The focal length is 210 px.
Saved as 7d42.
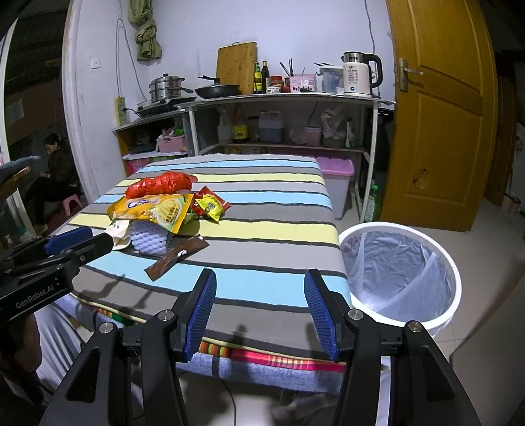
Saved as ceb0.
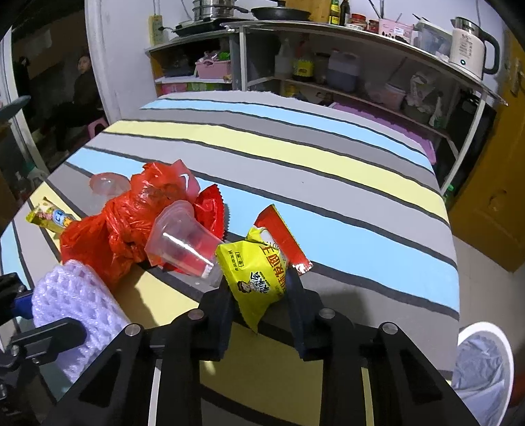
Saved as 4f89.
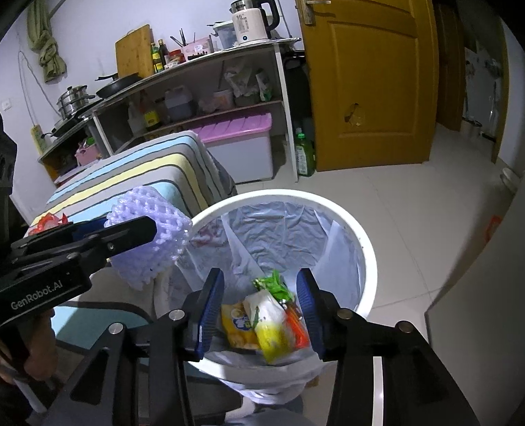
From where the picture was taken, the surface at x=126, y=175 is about 359 mm away.
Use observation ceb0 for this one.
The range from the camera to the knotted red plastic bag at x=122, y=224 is 109 mm.
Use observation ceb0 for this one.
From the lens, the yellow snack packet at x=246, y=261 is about 100 mm away.
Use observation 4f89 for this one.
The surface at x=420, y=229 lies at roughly 747 mm from the camera.
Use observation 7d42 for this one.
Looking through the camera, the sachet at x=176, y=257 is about 251 mm away.
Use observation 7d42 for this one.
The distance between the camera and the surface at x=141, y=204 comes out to 266 mm.
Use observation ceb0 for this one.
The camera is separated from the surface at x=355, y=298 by 121 mm.
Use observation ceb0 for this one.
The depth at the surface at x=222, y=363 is 96 mm.
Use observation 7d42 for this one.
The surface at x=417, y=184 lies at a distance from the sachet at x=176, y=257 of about 1269 mm.
